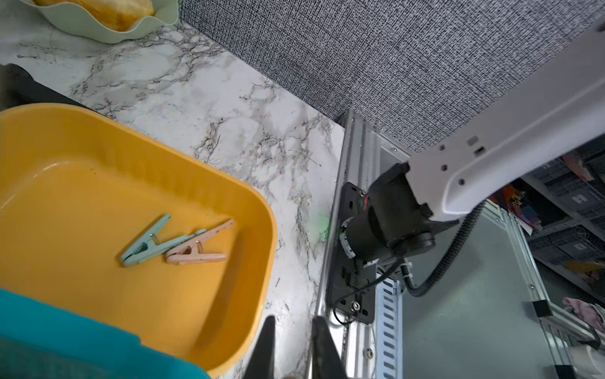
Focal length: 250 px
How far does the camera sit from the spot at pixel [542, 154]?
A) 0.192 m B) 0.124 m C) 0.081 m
A) 0.192 m
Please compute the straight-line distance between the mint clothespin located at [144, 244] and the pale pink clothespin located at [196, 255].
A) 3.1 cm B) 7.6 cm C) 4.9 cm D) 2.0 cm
C) 4.9 cm
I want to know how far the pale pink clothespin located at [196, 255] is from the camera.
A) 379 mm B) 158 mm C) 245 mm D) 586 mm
C) 245 mm
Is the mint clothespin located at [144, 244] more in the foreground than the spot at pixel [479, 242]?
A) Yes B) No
A) Yes
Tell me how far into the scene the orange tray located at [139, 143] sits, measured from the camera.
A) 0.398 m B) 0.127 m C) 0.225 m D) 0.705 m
C) 0.225 m
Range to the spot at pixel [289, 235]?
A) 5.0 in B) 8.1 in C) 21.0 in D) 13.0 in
D) 13.0 in
